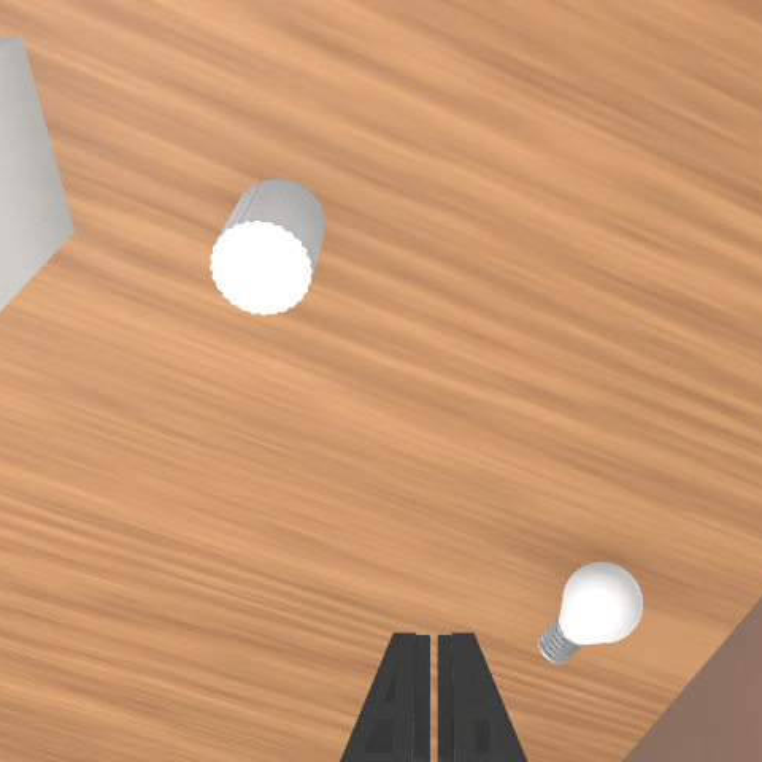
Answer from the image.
To line the gripper up with the cap located at x=269, y=246, it should move 4.0 cm to the left and 2.0 cm up.
Right now, the bulb located at x=592, y=610 is 16.5 cm from the gripper tips.
From the end effector fingertips to point x=196, y=442 it is 17.0 cm.
To grasp point x=578, y=197, the jaws have to slide right.
